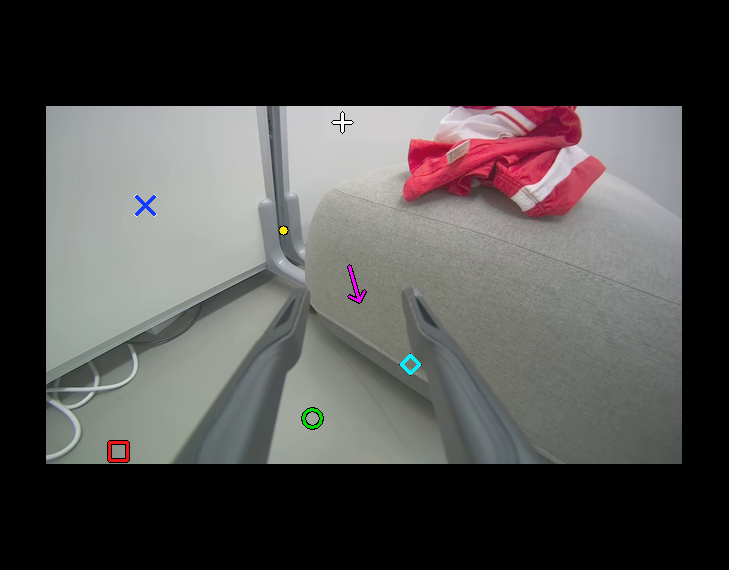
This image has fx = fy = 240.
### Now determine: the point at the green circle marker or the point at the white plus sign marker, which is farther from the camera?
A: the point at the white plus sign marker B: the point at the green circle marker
A

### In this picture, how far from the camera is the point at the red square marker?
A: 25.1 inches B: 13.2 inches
B

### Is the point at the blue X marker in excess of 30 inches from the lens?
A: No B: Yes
A

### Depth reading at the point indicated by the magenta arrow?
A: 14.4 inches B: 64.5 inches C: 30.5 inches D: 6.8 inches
A

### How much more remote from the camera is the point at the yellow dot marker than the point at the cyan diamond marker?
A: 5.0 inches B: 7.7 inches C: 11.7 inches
C

